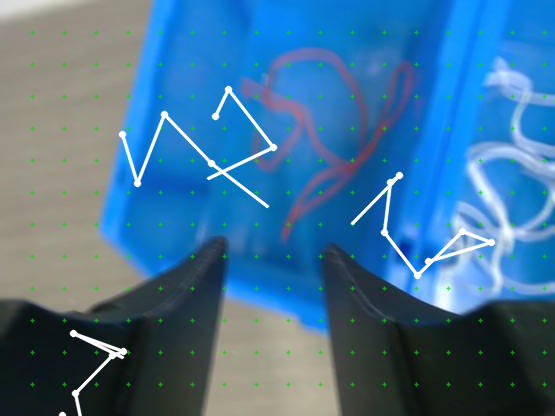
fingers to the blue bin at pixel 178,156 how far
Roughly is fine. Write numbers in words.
Ten centimetres.
